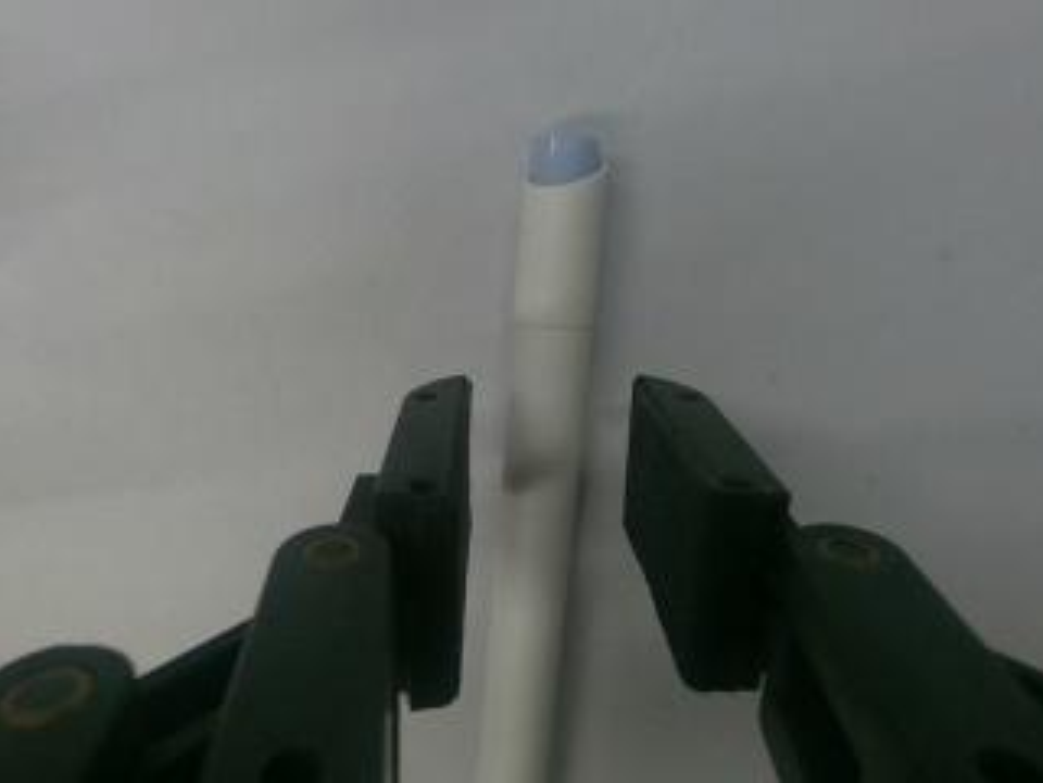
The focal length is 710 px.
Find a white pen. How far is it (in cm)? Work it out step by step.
Position in the image: (552, 393)
Edges: (507, 456), (582, 463)
Apparent size = √((582 - 507)² + (463 - 456)²) = 75 px
Physical size ≈ 1.2 cm
Distance = focal length · physical size / apparent size = 710 · 1.2 / 75 = 11.4 cm
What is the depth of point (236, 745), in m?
0.047
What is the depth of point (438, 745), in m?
0.133
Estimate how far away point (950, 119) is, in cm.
10.0
